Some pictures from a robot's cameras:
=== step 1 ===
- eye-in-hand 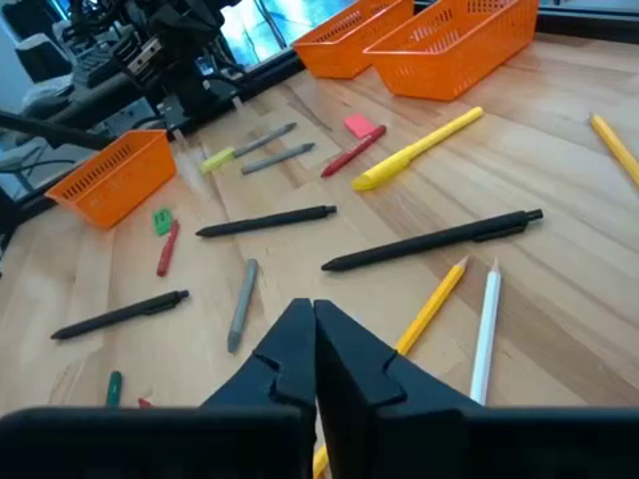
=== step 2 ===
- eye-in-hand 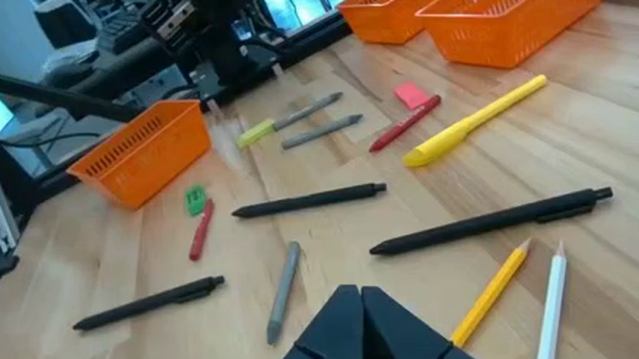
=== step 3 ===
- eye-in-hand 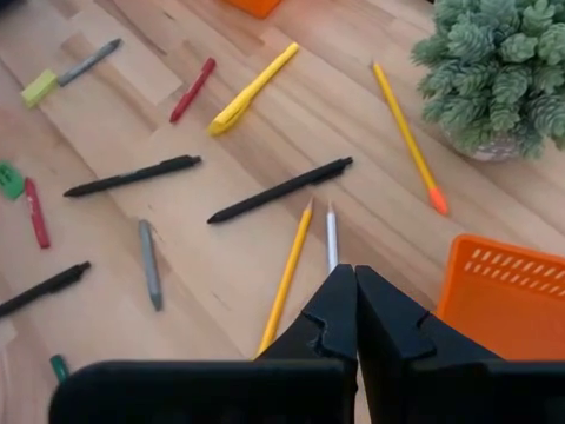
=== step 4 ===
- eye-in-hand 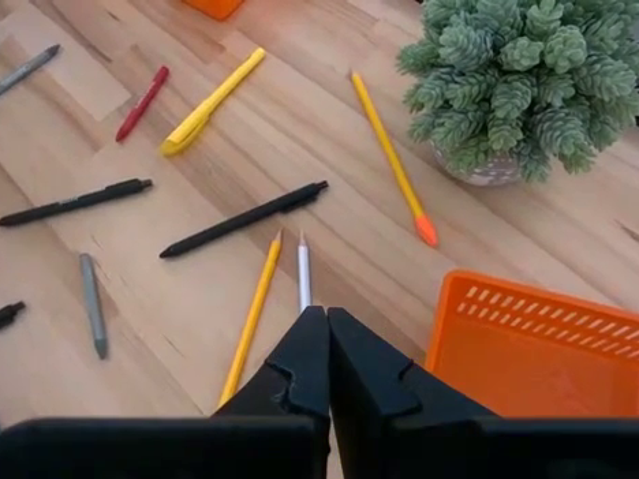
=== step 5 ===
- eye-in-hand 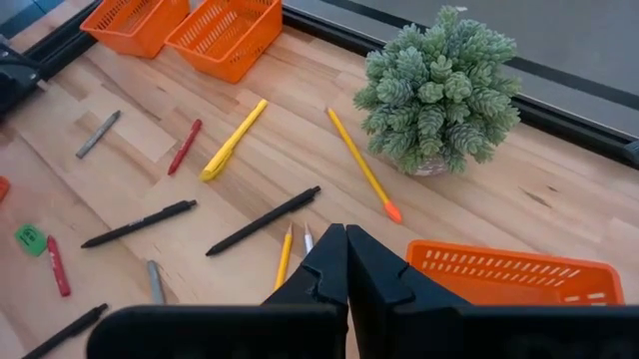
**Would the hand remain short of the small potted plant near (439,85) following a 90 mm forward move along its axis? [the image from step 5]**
Yep

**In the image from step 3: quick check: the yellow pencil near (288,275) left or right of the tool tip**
The yellow pencil near (288,275) lies to the gripper's left.

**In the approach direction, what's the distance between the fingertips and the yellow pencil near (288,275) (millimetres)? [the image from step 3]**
The along-axis distance from the fingertips to the yellow pencil near (288,275) works out to 191 mm.

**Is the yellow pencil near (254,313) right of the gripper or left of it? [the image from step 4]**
The lateral correction needed for the yellow pencil near (254,313) is to the left.

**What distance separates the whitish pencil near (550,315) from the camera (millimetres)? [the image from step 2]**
The z-distance from the camera to the whitish pencil near (550,315) is 226 mm.

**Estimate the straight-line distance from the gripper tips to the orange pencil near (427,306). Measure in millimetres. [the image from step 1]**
The separation between the fingertips and the orange pencil near (427,306) measures 163 mm.

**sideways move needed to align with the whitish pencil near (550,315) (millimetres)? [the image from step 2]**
The lateral offset of the whitish pencil near (550,315) from the gripper fingertips is 101 mm to the right.

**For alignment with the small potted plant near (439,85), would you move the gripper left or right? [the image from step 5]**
The small potted plant near (439,85) lies to the gripper's right.

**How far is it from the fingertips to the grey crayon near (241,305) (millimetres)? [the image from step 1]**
The gap between the jaw tips and the grey crayon near (241,305) is about 215 mm.

